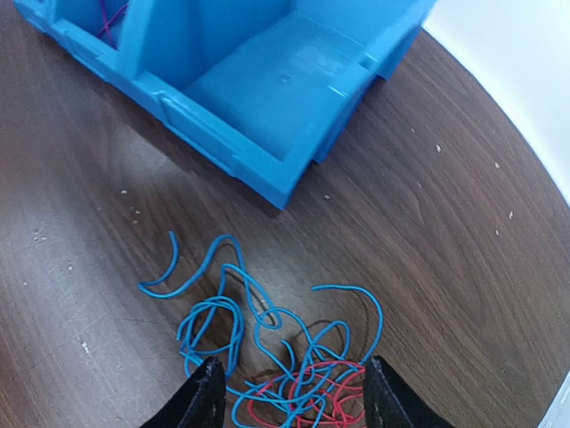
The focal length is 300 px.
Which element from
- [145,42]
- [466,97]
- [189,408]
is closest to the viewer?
[189,408]

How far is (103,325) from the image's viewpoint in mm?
181

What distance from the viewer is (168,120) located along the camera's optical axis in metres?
0.205

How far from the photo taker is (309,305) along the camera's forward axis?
0.691ft

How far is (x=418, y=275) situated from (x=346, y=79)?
168 mm

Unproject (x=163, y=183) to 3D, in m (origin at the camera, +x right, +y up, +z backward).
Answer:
(-0.098, 0.023, -0.222)

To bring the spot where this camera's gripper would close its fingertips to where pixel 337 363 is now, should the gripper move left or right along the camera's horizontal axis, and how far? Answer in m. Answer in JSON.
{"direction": "right", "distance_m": 0.033}

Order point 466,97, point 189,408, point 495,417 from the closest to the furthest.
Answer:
point 189,408
point 495,417
point 466,97

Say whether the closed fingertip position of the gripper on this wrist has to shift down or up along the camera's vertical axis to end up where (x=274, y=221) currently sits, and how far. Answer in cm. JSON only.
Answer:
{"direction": "up", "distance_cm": 4.8}

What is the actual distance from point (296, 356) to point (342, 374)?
3.8cm

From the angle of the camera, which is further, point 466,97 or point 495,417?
point 466,97

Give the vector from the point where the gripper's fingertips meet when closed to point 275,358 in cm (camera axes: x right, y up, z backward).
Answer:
(-1.1, -4.2, -9.1)

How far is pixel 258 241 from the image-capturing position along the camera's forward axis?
0.220 m

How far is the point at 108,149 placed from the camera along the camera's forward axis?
22.3 cm

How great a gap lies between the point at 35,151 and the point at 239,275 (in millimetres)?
228

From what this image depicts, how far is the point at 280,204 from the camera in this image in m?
0.198

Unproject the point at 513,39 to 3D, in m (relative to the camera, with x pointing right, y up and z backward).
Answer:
(0.292, 0.225, -0.274)

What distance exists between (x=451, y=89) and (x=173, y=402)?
15.34 inches

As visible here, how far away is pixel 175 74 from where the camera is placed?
220 mm

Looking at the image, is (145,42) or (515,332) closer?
(145,42)

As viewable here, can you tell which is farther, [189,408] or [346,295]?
[346,295]

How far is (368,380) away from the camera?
0.296 feet

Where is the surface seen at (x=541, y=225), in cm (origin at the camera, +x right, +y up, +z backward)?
(30.0, -1.5, -27.3)

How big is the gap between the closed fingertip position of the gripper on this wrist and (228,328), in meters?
0.116

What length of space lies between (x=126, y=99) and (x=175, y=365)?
231 mm

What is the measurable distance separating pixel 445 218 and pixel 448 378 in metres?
0.143

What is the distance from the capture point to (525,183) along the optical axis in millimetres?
288
